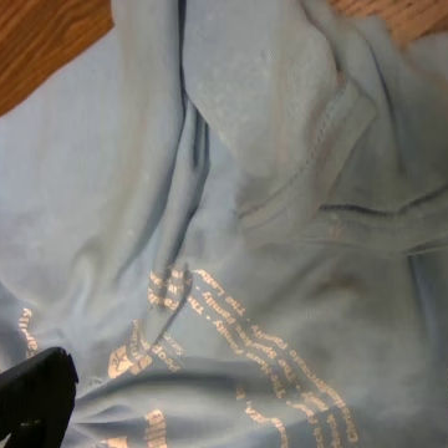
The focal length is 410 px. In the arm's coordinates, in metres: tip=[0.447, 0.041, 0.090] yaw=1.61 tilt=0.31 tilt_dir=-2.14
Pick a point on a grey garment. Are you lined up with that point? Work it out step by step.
Grey garment: at (279, 207)
Going straight down, the gripper lands at: (317, 249)
Gap right in the image ~ -0.017 m
Gap up in the image ~ 0.019 m
Image right, in the arm's axes = (cos(yaw), sin(yaw)) = (cos(1.61), sin(1.61)) = (-0.039, 0.999)
Image up, in the arm's axes = (-sin(yaw), cos(yaw)) = (-0.999, -0.039)
Move = gap right * image right + gap up * image up = -0.017 * (-0.039, 0.999) + 0.019 * (-0.999, -0.039) = (-0.018, -0.018) m
Target = tip + move = (0.447, 0.041) + (-0.018, -0.018) = (0.429, 0.023) m
Distance to move = sqrt((-0.018)**2 + (-0.018)**2) = 0.025 m
Lined up (within 0.02 m)? 0.025 >= 0.02, so no
